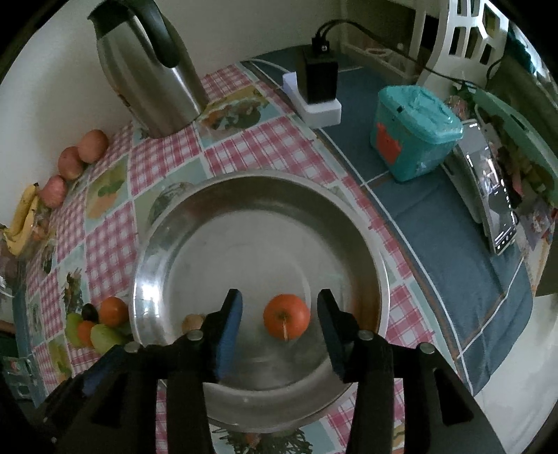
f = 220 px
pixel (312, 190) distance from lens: 17.9 centimeters
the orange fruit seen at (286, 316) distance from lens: 14.9 centimeters
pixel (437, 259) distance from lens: 17.5 centimeters
